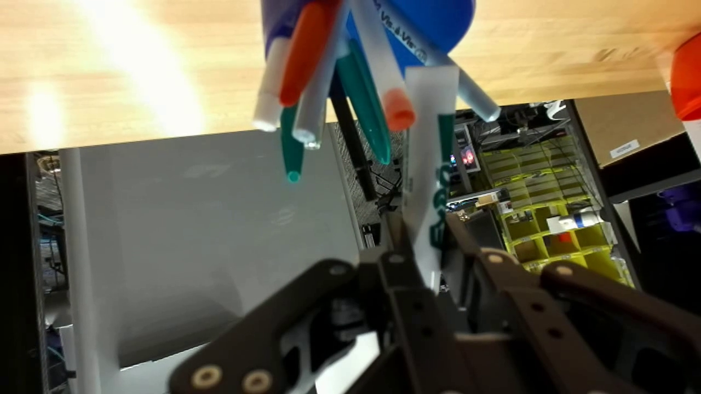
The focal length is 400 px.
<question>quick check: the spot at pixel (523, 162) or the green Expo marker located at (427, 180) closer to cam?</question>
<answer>green Expo marker located at (427, 180)</answer>
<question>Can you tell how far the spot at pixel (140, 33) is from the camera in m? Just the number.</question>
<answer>0.26</answer>
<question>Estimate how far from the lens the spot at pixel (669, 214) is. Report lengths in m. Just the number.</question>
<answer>1.22</answer>
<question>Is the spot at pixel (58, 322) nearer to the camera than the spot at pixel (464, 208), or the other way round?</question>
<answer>spot at pixel (58, 322)</answer>
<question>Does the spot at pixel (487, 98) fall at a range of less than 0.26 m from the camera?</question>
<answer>yep</answer>
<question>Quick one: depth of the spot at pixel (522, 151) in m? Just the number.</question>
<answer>3.78</answer>
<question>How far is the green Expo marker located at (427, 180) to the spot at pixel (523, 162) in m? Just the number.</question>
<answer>3.94</answer>
